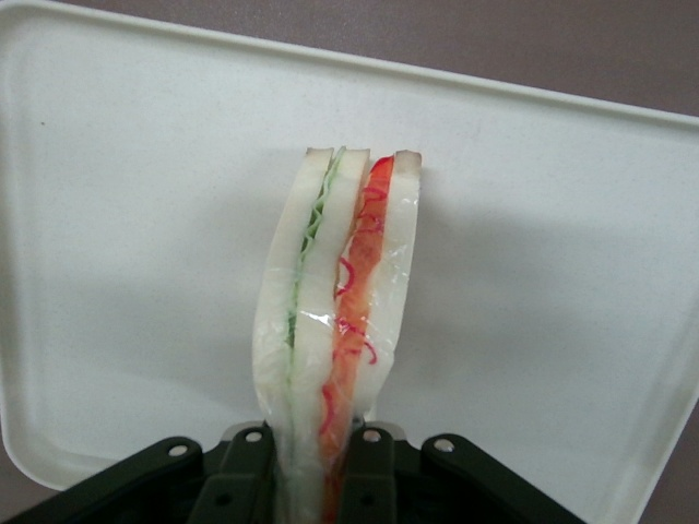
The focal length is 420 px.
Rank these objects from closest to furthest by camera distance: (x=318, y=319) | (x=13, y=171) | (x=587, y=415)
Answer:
(x=318, y=319), (x=13, y=171), (x=587, y=415)

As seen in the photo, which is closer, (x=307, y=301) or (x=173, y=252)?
(x=307, y=301)

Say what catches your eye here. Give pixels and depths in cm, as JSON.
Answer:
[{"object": "sandwich", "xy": [338, 326], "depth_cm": 12.7}, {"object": "tray", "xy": [130, 219], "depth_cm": 21.8}]

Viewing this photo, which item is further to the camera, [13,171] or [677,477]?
[677,477]

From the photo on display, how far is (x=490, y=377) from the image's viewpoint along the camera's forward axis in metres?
0.236

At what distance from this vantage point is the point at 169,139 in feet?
0.672

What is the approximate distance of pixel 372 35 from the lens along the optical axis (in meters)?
0.189

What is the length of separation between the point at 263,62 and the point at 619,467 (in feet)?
0.979

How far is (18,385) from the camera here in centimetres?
24.6

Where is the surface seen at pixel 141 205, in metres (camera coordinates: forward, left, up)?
(0.215, 0.108, 0.032)

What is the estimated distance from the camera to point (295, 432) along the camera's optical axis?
0.120 m

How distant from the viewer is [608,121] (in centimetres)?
19.5

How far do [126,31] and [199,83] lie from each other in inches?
1.51

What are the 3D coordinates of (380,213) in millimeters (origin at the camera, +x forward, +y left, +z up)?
(148, -10, 19)

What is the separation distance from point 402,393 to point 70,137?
218 millimetres

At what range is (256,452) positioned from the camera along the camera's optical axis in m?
0.111

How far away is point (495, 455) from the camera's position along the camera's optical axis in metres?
0.252

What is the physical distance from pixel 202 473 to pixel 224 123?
0.155 m
